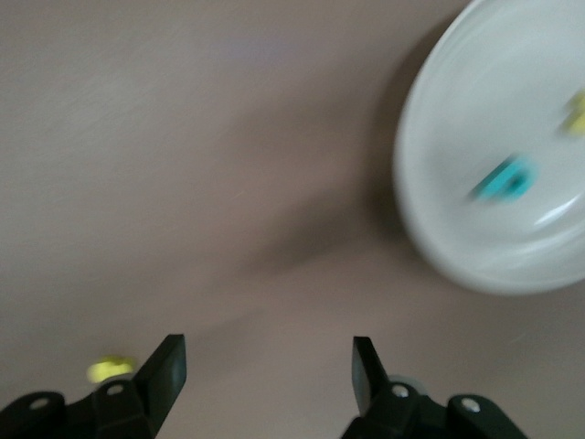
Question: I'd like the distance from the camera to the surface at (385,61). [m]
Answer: Roughly 0.212 m.

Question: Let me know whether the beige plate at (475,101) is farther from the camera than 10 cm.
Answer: Yep.

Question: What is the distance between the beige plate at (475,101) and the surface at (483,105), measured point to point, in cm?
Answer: The distance is about 0.6 cm.

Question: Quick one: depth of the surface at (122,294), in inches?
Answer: Depth: 9.8 in.

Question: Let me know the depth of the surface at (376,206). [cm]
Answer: Roughly 24.1 cm.

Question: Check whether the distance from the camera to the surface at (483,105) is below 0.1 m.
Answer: Nope.

